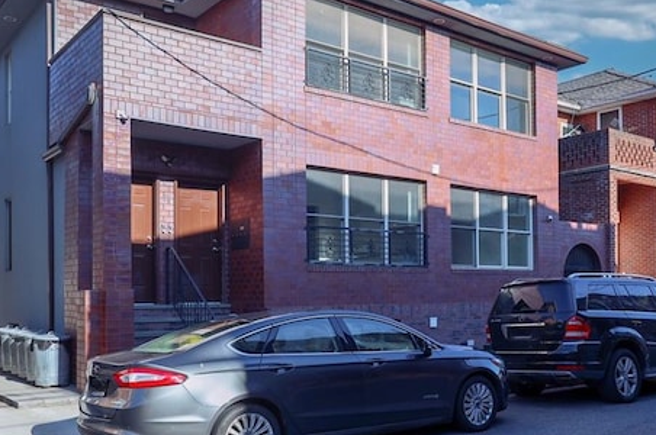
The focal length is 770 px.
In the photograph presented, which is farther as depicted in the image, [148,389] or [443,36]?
[443,36]

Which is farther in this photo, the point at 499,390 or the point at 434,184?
the point at 434,184

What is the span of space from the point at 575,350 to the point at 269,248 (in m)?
5.38

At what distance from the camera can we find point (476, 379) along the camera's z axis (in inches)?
336

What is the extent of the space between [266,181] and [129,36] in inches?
123

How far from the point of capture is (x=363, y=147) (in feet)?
47.5

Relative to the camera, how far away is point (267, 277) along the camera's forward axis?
12811mm

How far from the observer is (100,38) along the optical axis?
455 inches

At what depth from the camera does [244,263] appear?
1342 cm

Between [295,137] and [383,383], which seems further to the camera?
[295,137]

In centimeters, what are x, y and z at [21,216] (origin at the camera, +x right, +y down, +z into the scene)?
(-614, -1, 1577)

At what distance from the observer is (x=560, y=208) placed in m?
21.4

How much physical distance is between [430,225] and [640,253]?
9.60 metres

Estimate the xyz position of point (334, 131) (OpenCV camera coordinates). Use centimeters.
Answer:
(12, -158, 1408)

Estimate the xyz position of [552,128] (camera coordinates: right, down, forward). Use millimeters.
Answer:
(5463, -2177, 18466)

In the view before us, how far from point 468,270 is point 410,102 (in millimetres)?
3743

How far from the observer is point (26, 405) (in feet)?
33.7

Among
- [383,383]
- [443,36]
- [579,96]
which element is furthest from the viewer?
[579,96]

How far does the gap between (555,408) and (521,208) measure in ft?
27.7

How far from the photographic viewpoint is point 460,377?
834 cm

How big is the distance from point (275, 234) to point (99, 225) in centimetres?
289

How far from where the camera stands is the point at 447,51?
16.1 metres

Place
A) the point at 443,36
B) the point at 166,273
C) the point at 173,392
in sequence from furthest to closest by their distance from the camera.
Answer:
the point at 443,36 → the point at 166,273 → the point at 173,392
